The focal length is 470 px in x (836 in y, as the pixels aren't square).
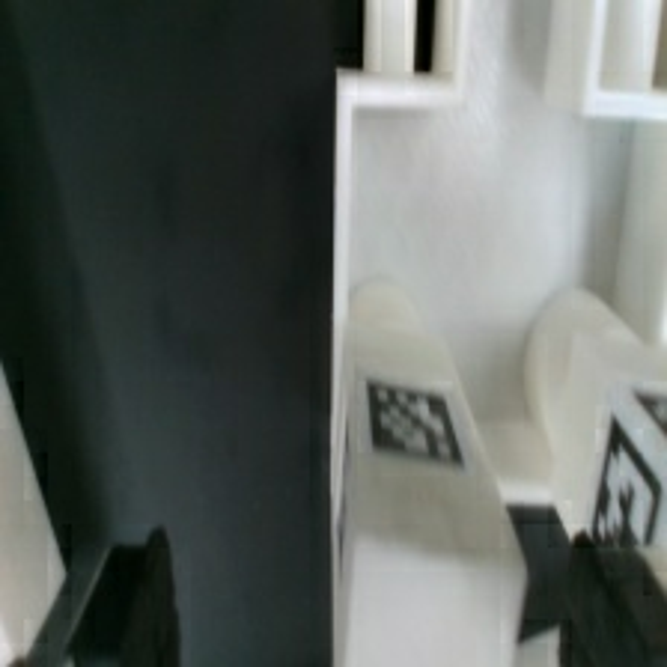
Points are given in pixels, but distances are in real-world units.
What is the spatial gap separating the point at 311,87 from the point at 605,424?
103 millimetres

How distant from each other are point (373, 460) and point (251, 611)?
115 mm

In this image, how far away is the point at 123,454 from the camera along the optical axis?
178 millimetres

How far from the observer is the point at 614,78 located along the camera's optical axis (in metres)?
0.154

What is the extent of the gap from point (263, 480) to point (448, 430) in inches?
3.66

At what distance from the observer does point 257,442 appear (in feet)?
0.585

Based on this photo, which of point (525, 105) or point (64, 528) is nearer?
point (525, 105)

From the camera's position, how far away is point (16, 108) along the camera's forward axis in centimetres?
15.4

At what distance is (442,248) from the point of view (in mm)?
163

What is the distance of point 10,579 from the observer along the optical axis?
16.1 centimetres

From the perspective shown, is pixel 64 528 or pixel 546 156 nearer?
pixel 546 156

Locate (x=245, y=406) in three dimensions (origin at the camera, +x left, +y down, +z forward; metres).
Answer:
(0.035, 0.016, 0.175)

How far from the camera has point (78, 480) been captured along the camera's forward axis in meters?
0.180

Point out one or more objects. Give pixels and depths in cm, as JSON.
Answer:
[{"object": "white tagged post", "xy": [418, 418], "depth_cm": 11.0}]

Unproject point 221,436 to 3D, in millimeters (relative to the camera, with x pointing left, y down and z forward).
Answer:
(44, 23, 177)

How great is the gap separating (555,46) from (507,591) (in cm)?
10.8

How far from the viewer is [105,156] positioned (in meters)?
0.158
